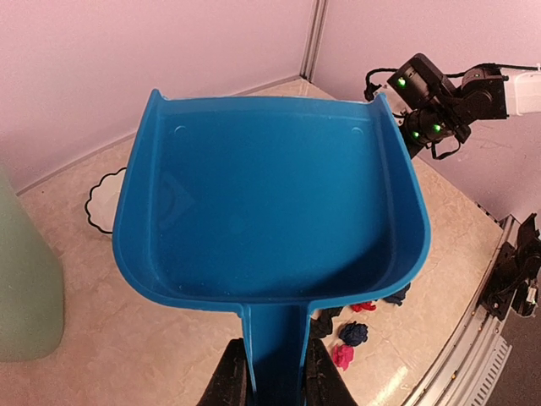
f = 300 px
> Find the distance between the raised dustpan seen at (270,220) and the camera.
11.9cm
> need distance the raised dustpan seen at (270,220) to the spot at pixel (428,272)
46.0cm
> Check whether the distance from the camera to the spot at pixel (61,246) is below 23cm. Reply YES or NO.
NO
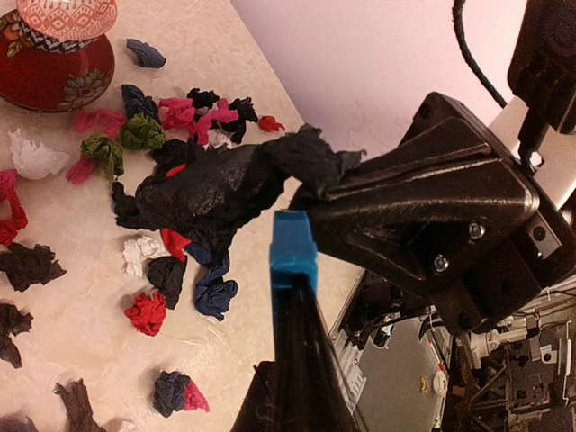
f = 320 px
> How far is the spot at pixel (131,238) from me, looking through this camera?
27.9cm
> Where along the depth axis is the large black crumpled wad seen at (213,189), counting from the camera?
9.8cm
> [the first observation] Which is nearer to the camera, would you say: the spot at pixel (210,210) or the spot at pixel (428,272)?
the spot at pixel (210,210)
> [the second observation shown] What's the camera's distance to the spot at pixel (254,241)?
40.9cm
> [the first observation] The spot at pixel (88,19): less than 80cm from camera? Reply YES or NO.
YES
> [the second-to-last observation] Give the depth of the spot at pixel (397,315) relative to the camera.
41.3cm
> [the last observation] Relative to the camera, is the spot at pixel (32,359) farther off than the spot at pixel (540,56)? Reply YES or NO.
YES
